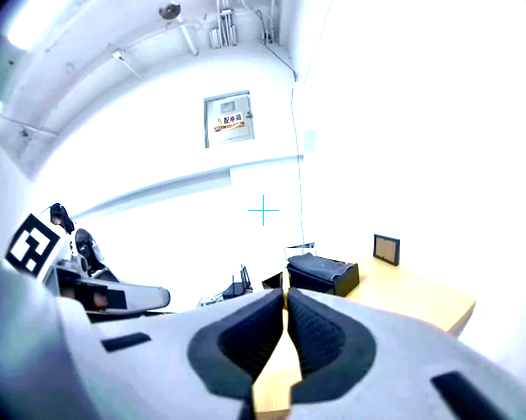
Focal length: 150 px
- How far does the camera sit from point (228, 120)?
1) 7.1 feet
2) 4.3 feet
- 2) 4.3 feet
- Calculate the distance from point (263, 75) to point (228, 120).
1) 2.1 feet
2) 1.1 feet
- 1) 2.1 feet
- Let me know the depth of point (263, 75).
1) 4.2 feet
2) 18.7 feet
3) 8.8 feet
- 1) 4.2 feet
